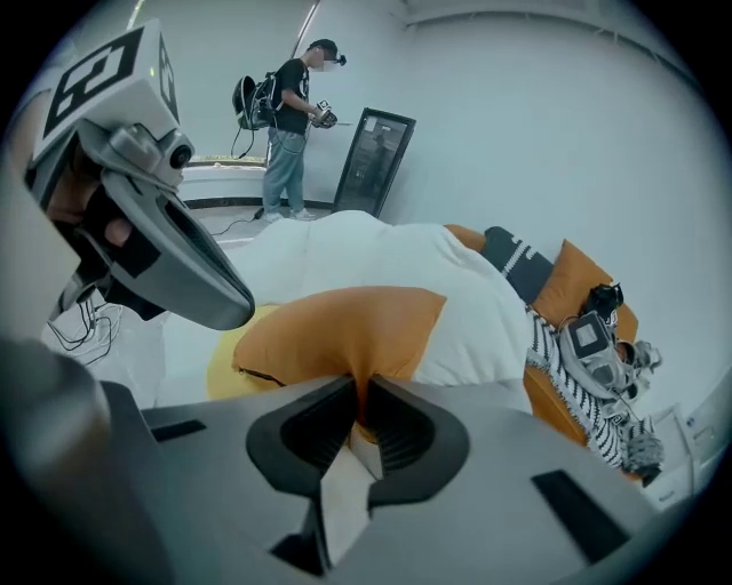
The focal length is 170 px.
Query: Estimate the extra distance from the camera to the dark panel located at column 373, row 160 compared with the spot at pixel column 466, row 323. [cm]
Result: approximately 78.3 cm
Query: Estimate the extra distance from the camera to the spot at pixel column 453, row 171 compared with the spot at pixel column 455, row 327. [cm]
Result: approximately 87.0 cm
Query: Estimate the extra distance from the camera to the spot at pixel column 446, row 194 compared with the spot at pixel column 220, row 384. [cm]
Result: approximately 97.6 cm
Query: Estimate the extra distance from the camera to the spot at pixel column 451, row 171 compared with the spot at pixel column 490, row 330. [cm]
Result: approximately 91.6 cm
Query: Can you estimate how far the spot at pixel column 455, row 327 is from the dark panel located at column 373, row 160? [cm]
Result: approximately 125.7 cm
